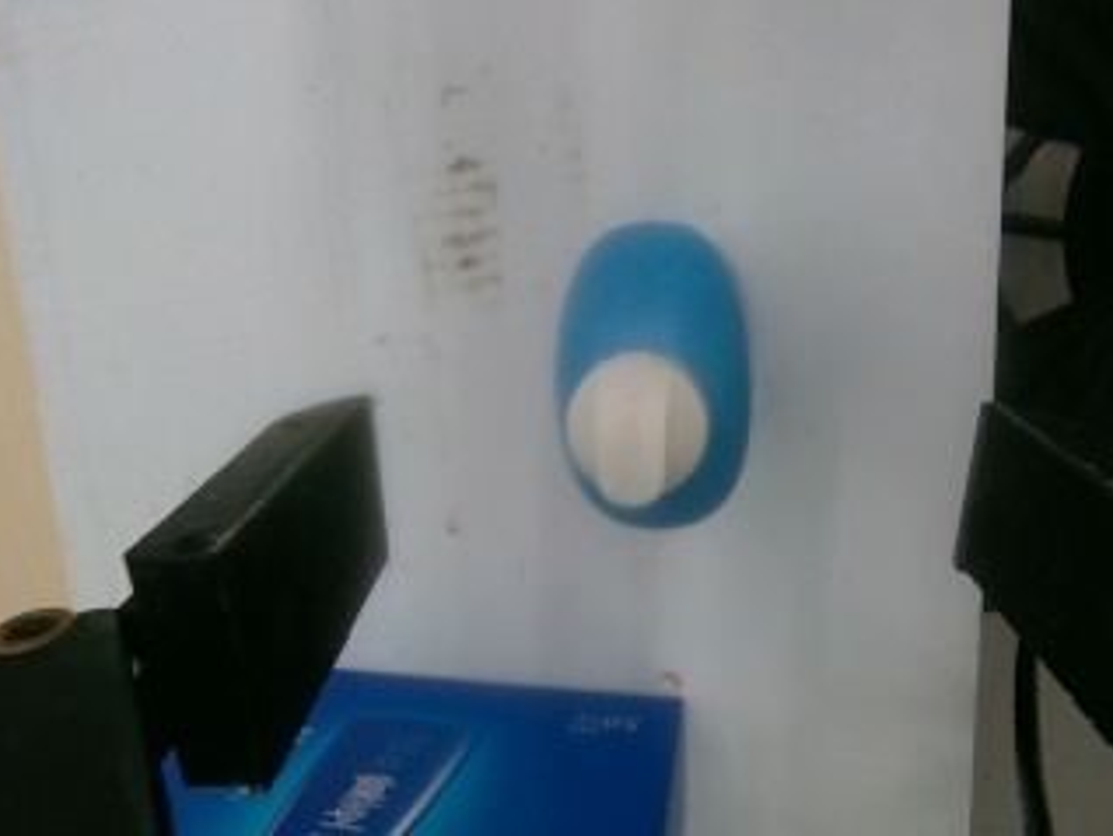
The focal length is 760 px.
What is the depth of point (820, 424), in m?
0.35
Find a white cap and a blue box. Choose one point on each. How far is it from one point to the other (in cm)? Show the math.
White cap: pixel (638, 411), depth ≈ 16.9 cm
Blue box: pixel (439, 757), depth ≈ 34.3 cm
Gap in the image plane ≈ 17.5 cm
Depth gap = 34.3 - 16.9 = 17.4 cm
Total distance = √(gap in the image plane² + depth gap²) = √(17.5² + 17.4²) = 24.7 cm
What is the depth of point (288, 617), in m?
0.08
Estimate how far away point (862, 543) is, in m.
0.36
